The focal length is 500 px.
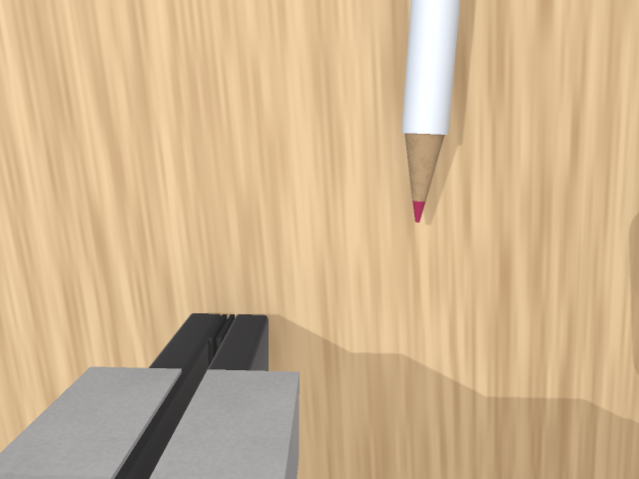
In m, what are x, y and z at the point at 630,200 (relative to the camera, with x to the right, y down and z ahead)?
(0.087, -0.011, 0.139)

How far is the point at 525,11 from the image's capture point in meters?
0.129

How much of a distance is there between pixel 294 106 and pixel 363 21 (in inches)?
1.11

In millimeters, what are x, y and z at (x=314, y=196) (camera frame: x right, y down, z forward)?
(-2, -12, 139)

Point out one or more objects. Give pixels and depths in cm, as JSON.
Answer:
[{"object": "marker", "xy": [428, 90], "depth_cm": 12.2}]

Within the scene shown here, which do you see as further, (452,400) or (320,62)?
(452,400)

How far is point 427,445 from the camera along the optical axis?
0.507ft

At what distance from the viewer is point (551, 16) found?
0.425 feet

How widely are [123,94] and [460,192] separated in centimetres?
9.5

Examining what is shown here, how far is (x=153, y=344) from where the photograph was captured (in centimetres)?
14.7

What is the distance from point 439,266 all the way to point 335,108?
0.053m

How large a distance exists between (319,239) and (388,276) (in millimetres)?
23

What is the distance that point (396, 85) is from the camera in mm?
133

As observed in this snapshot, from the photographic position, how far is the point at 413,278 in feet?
0.471

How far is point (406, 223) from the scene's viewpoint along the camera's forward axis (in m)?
0.140

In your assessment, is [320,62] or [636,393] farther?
[636,393]

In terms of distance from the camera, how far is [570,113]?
0.441 feet
